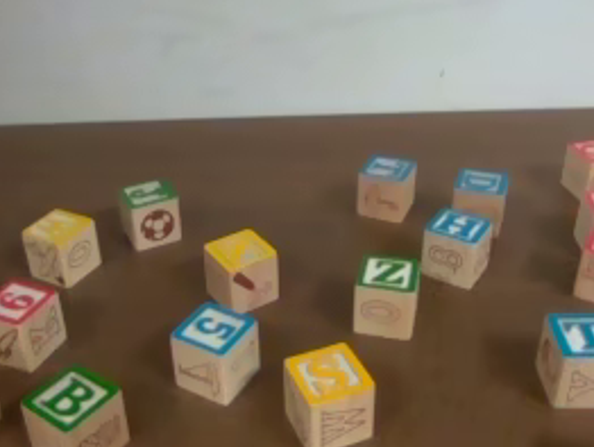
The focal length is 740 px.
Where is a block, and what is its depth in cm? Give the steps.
Position in the image: (329, 391)
Edges: (316, 349), (343, 446)
Apparent size = sqrt((343 - 316)**2 + (446 - 349)**2) = 101 px
Real size ~ 4.1 cm
Distance = focal length * real size / apparent size = 740 * 4.1 / 101 = 30.0 cm
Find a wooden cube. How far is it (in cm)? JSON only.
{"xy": [73, 409], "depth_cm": 29.6}
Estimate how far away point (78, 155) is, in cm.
57.2
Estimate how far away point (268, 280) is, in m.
0.395
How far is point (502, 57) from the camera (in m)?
0.601
